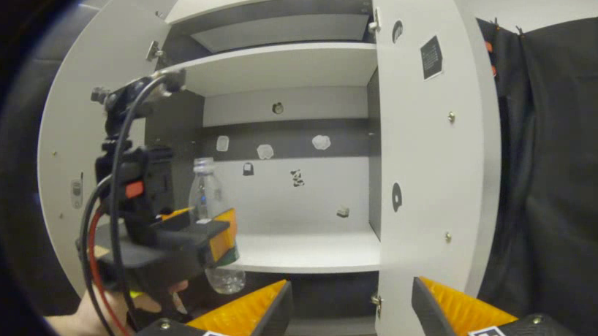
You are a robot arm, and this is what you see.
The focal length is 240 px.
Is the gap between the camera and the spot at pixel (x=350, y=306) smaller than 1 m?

yes

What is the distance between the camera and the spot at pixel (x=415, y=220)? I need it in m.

About 0.210 m.

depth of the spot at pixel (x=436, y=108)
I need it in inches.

The depth is 6.3 in.

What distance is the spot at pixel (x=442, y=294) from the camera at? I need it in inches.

3.7 in or so.

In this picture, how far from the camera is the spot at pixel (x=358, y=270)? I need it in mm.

About 343 mm from the camera.

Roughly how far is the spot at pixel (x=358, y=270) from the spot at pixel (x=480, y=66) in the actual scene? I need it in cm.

Roughly 36.5 cm.

